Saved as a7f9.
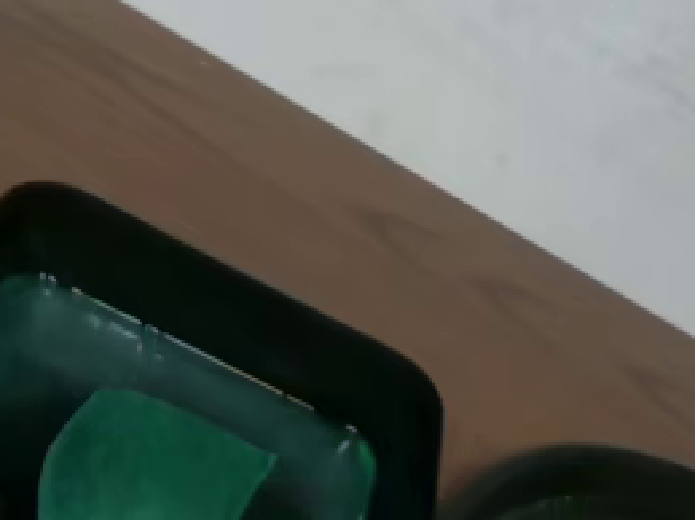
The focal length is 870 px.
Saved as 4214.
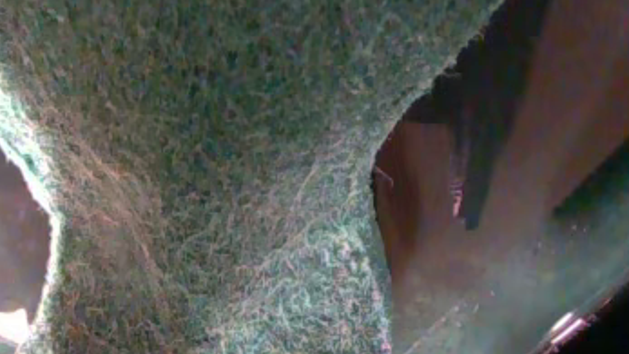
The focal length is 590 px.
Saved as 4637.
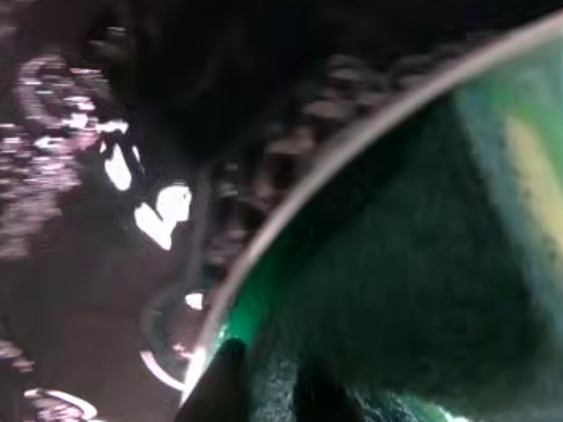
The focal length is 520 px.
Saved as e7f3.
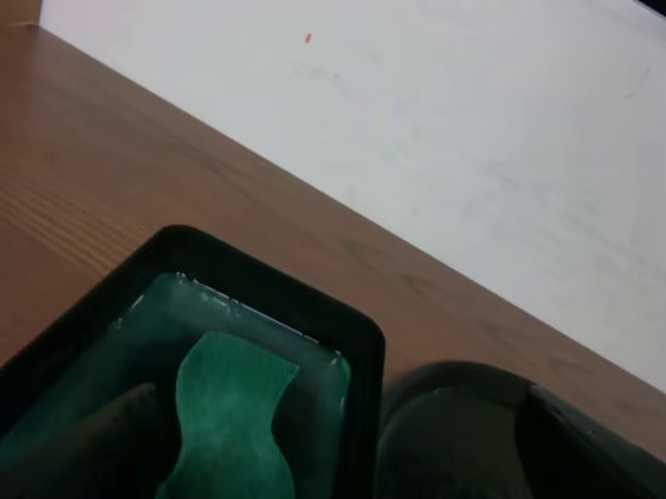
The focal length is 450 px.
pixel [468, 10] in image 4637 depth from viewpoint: 3.3 inches
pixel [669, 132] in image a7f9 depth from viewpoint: 22.0 inches
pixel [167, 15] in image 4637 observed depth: 3.0 inches
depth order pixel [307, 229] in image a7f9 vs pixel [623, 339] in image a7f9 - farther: Pixel [623, 339] in image a7f9
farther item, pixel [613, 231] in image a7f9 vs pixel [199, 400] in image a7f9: Pixel [613, 231] in image a7f9
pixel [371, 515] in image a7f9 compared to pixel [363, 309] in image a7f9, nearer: Pixel [371, 515] in image a7f9
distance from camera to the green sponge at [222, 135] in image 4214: 2.5 inches
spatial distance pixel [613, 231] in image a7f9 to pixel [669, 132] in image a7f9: 3.1 inches
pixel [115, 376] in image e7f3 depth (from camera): 10.7 inches
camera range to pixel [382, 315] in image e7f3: 17.8 inches
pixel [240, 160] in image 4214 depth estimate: 2.6 inches
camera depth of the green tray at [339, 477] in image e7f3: 11.2 inches
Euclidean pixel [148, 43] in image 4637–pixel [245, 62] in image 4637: 0.6 inches
